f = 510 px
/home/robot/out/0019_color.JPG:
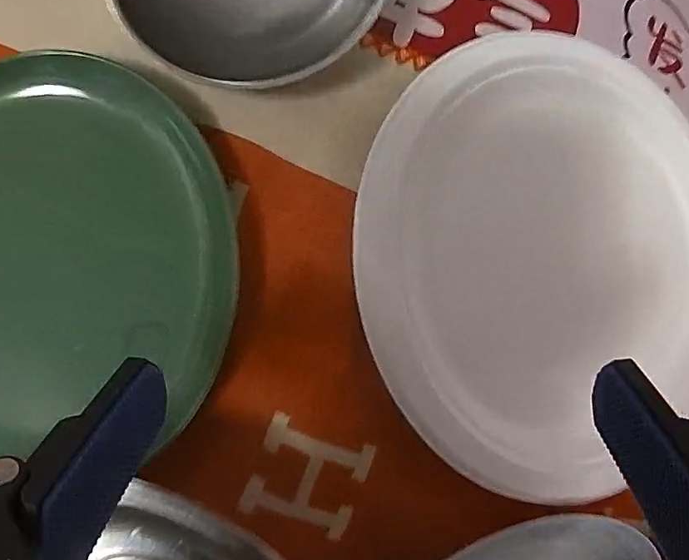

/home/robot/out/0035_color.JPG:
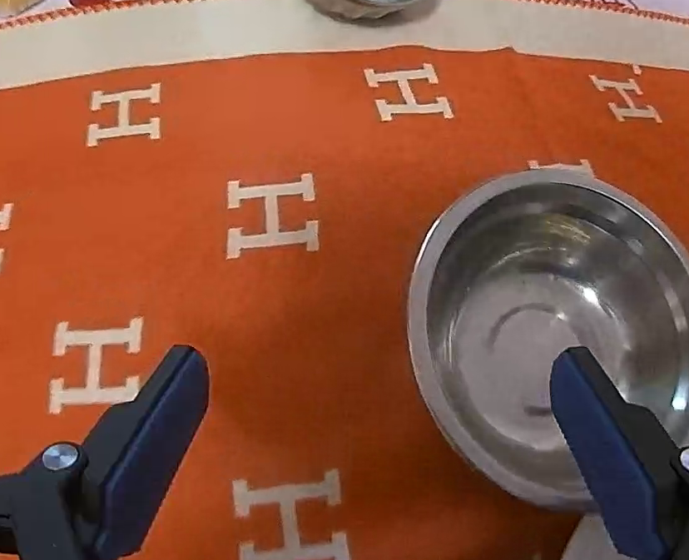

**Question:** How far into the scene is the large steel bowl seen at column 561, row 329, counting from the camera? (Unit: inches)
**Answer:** 9.6 inches

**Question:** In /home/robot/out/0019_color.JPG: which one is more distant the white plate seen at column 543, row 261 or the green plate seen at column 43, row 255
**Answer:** The white plate

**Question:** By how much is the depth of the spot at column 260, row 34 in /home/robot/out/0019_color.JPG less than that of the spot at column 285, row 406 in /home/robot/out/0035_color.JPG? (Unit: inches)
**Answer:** 1.5 inches

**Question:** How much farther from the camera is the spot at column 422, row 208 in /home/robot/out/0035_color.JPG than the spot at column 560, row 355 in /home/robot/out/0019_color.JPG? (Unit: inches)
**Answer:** 1.7 inches

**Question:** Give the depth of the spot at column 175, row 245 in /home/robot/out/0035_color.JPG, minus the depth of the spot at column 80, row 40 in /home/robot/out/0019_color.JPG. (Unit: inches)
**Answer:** 1.9 inches

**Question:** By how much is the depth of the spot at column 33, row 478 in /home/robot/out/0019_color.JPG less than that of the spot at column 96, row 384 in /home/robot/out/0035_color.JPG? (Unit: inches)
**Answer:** 5.6 inches

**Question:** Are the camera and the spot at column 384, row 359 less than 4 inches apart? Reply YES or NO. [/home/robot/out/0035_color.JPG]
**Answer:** NO

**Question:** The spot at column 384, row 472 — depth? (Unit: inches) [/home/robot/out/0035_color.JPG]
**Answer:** 8.3 inches

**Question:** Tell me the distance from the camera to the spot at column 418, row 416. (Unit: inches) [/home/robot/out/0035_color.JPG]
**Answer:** 8.7 inches

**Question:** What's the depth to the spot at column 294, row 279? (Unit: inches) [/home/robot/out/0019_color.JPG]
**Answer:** 8.1 inches

